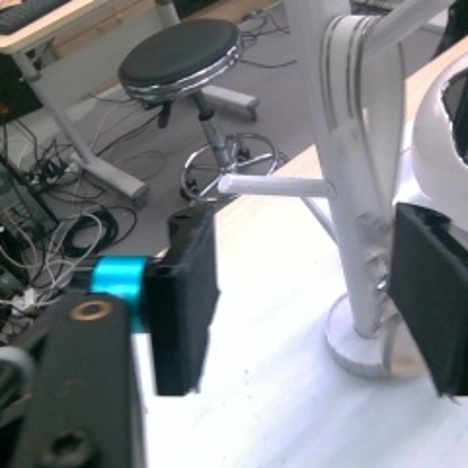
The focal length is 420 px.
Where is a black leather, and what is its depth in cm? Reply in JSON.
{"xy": [180, 51], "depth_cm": 97.2}
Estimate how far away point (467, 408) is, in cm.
22.9
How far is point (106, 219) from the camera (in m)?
1.446
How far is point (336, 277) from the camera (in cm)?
30.8
